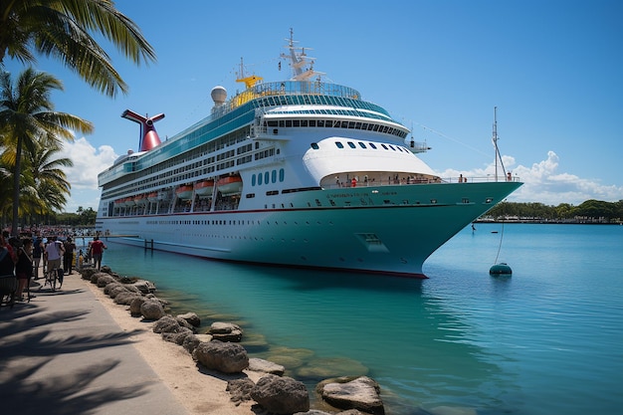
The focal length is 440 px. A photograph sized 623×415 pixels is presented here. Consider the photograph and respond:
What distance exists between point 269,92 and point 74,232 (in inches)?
2513

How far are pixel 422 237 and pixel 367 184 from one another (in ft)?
12.0

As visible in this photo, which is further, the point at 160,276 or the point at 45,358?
the point at 160,276

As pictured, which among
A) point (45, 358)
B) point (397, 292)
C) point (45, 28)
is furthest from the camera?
point (397, 292)

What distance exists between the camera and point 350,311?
16.1 metres

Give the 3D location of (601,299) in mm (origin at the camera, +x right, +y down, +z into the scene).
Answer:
(13083, 4129, 19766)

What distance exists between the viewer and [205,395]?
6.49 meters

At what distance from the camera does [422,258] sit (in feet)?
72.4

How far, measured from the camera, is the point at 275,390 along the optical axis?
20.5 feet

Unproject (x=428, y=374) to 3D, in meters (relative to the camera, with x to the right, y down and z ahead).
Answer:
(2.53, 3.62, 9.50)

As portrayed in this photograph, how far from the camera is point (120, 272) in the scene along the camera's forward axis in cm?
2914

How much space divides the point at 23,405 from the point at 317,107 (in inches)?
911

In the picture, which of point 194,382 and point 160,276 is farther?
point 160,276

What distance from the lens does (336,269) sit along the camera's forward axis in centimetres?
2430

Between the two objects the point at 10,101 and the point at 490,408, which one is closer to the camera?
the point at 490,408

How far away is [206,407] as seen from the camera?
19.7ft

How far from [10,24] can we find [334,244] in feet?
53.0

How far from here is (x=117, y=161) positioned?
223ft

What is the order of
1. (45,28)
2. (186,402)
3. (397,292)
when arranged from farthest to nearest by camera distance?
(397,292) → (45,28) → (186,402)

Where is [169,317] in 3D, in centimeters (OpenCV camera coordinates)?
(-352, 274, 1088)

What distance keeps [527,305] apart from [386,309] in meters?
6.42

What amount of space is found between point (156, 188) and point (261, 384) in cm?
4489

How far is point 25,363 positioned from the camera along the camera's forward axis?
280 inches
